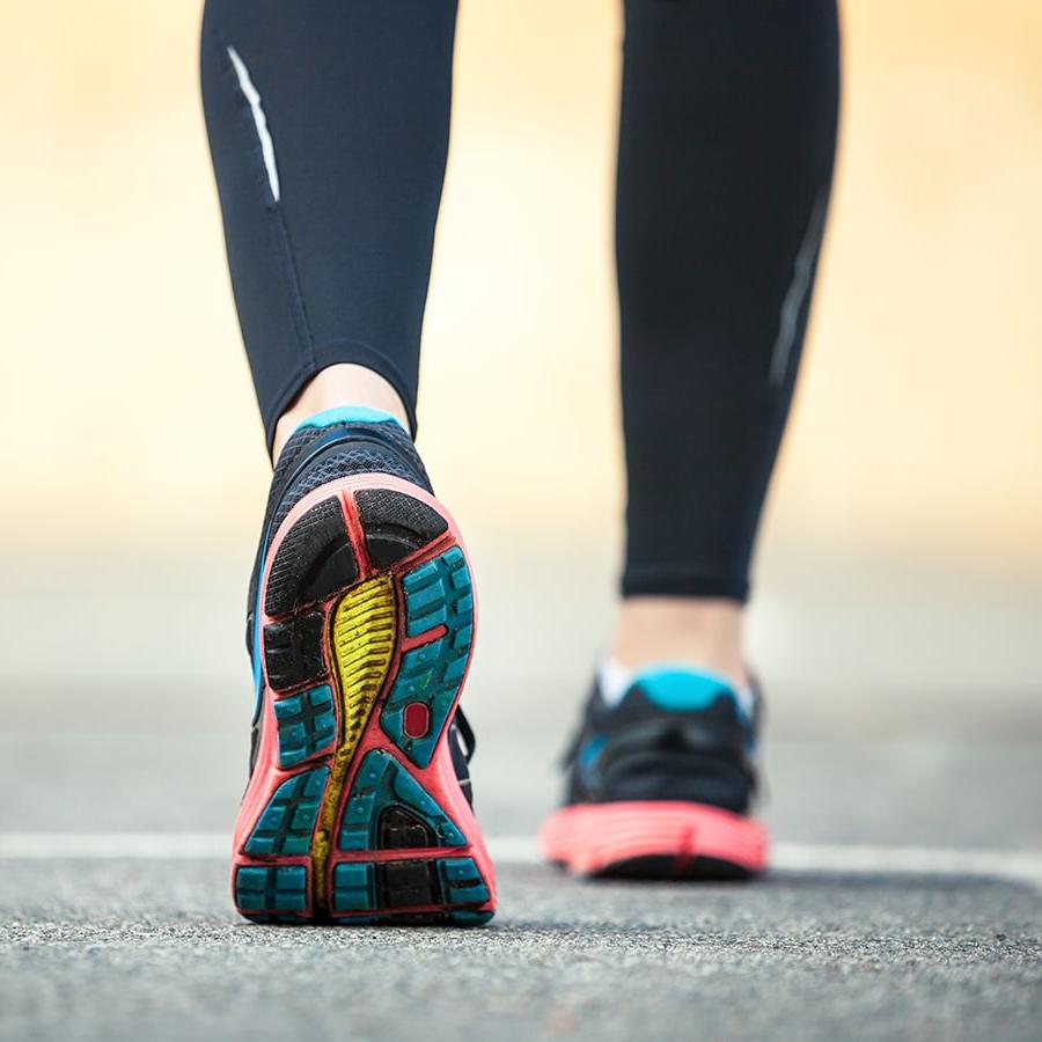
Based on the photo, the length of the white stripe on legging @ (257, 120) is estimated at 2.5 inches.
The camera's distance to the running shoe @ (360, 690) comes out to 38.9 inches.
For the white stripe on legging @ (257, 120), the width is 0.2 inches.
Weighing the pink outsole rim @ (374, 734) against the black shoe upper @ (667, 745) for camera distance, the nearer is the pink outsole rim.
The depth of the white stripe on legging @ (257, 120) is 42.3 inches.
